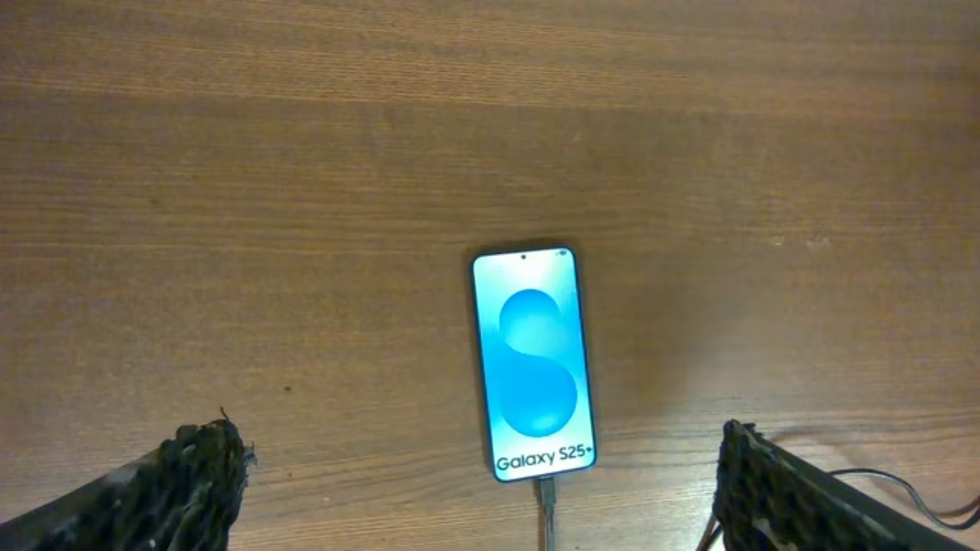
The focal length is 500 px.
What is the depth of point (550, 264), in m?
0.35
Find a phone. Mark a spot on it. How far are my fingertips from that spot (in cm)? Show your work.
Where the fingertips would meet: pixel (485, 452), depth: about 9.5 cm
Phone: pixel (525, 280), depth: about 34.7 cm
Forward = object depth - fingertip depth = 34.7 - 9.5 = 25.2 cm
Right of the fingertips: about 2.5 cm
Down from the fingertips: about -3.1 cm
Straight-line distance = sqrt(forward^2 + right^2 + down^2) = sqrt(25.2^2 + 2.5^2 + (-3.1)^2) = 25.5 cm
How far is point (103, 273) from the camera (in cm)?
30.8
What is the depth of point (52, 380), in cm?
30.1
